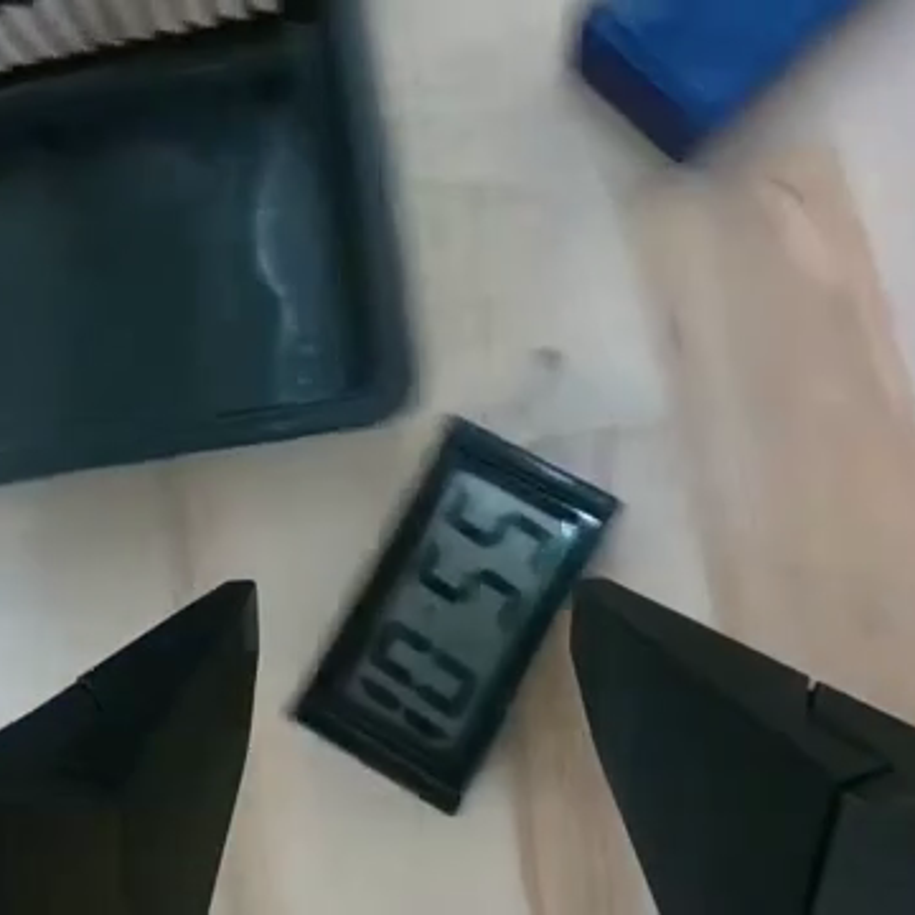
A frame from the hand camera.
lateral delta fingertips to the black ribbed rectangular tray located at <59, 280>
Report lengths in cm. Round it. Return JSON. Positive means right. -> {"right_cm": -7}
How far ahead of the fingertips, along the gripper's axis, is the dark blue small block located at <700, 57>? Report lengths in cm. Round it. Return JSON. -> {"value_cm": 7}
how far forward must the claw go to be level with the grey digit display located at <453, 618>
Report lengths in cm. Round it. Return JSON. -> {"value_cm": 3}
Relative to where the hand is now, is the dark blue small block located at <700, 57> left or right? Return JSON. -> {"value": "right"}
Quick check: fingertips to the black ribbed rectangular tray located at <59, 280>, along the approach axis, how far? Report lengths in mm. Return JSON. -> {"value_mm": 83}
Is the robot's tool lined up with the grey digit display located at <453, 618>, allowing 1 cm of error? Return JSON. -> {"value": false}
